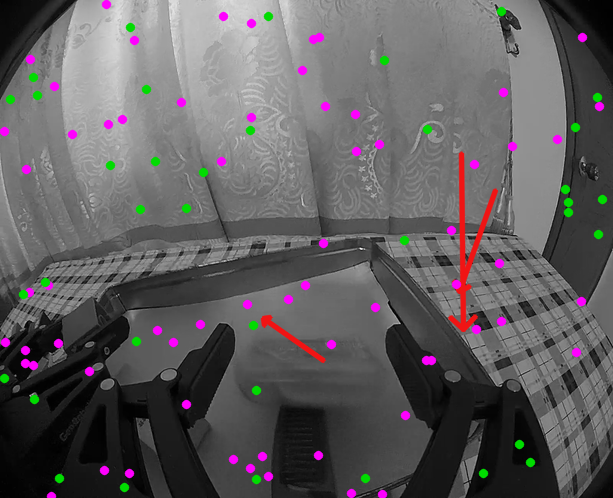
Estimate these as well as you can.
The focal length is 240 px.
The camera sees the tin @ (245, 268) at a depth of 22 cm.
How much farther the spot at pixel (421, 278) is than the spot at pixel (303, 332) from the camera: 6 cm.
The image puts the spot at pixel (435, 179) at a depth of 28 cm.
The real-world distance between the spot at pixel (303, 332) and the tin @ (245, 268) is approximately 8 cm.
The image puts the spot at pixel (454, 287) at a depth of 23 cm.
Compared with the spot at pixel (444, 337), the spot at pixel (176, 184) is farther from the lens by 16 cm.
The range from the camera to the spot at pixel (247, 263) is 22 cm.
